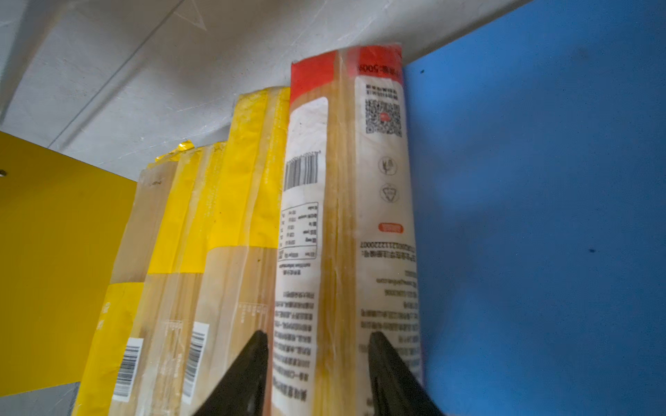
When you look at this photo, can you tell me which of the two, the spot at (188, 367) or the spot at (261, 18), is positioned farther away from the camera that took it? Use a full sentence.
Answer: Of the spot at (188, 367) and the spot at (261, 18), the one with the larger depth is the spot at (261, 18).
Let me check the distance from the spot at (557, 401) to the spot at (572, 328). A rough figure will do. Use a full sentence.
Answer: The real-world distance between the spot at (557, 401) and the spot at (572, 328) is approximately 3 cm.
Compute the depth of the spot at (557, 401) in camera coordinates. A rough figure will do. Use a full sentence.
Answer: Judging by eye, the spot at (557, 401) is 9 cm from the camera.
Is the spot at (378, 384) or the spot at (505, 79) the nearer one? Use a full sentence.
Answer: Comparing the spot at (378, 384) and the spot at (505, 79), the smaller distance from the camera belongs to the spot at (378, 384).
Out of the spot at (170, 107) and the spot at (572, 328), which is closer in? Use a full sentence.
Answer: In the depth comparison of the spot at (170, 107) and the spot at (572, 328), the closer one is the spot at (572, 328).
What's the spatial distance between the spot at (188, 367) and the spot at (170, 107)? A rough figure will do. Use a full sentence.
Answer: Measured point to point, the spot at (188, 367) and the spot at (170, 107) are 37 cm apart.
